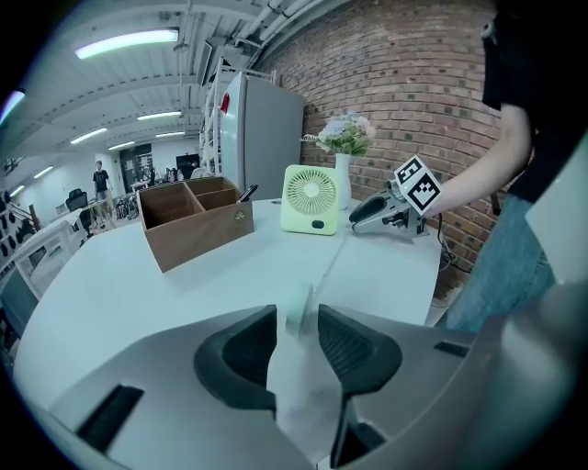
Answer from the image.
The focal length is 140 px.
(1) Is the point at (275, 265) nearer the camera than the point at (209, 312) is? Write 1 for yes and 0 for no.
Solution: 0
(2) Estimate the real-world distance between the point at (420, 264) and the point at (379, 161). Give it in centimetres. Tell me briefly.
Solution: The distance is about 73.4 cm.
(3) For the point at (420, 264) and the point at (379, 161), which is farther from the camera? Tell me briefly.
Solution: The point at (379, 161), it's more distant.
